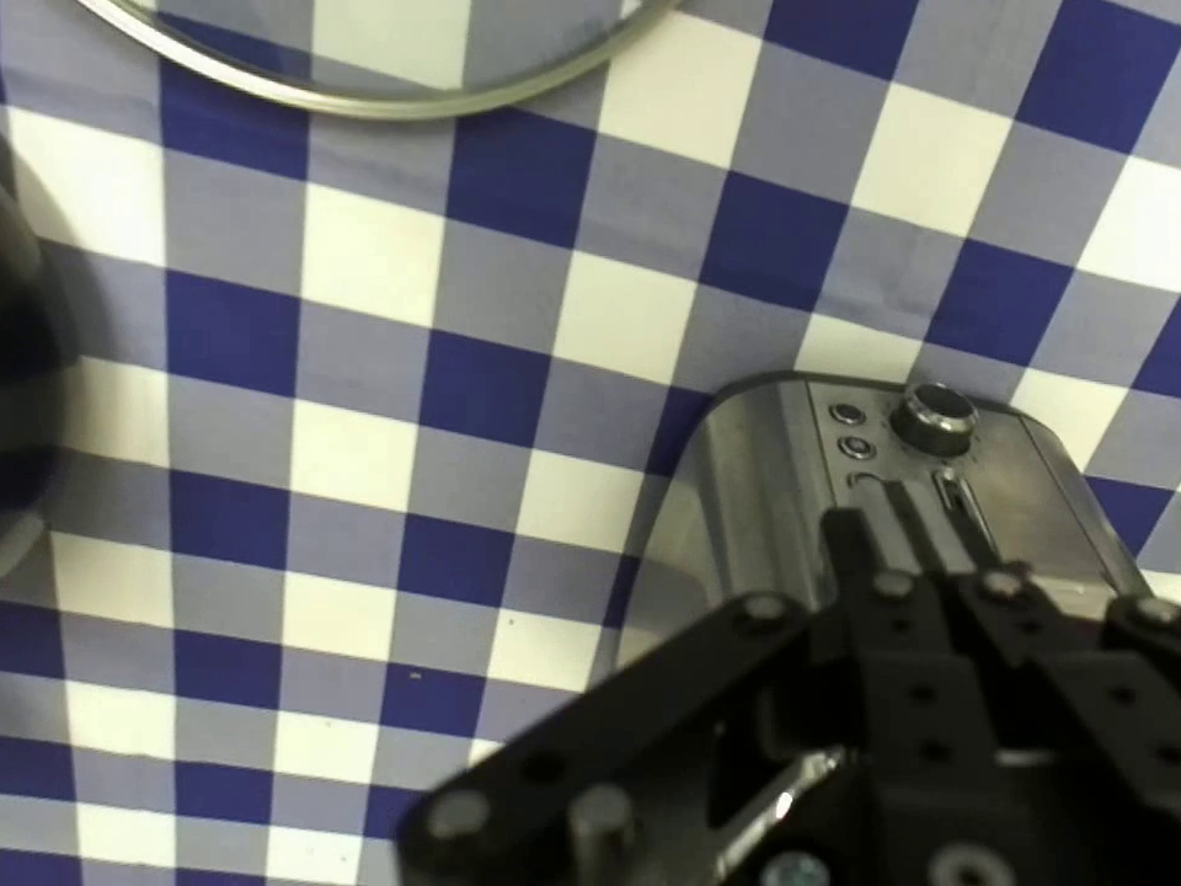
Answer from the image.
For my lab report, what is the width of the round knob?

2.5 cm

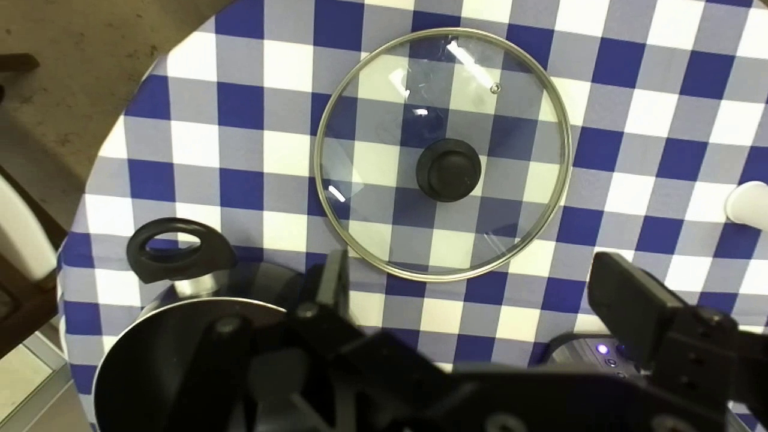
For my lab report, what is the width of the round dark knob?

5.7 cm

